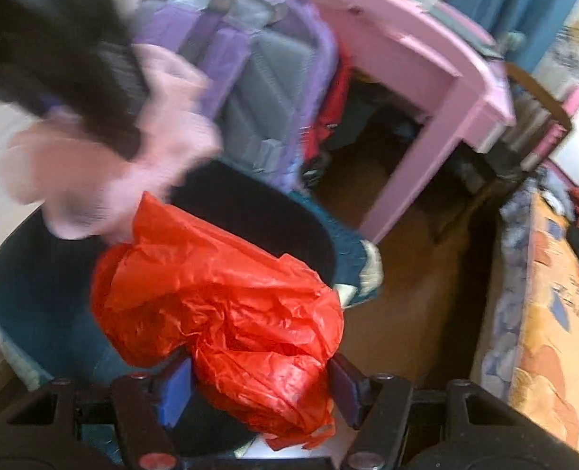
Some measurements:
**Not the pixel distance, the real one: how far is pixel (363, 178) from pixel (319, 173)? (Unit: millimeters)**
approximately 816 mm

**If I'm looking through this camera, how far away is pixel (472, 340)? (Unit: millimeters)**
approximately 1151 mm

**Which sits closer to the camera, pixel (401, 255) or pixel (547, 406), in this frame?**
pixel (547, 406)

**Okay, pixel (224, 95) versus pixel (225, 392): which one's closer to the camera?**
pixel (225, 392)

